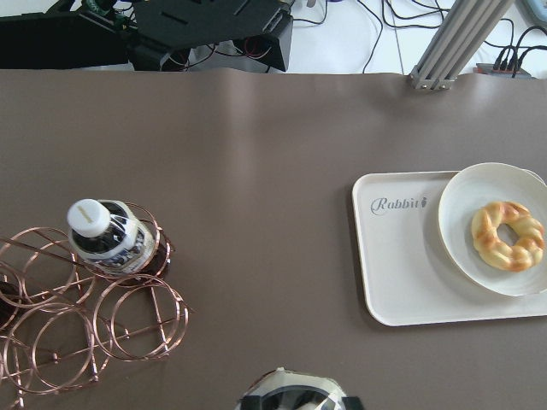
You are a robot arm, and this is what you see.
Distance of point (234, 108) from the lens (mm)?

Depth: 634 millimetres.

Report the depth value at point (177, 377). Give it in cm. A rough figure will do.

Around 49 centimetres.

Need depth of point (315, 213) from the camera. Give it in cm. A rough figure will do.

That's 58 centimetres.

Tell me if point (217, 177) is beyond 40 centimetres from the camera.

yes

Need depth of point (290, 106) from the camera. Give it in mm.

Roughly 643 millimetres.

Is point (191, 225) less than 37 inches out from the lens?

yes

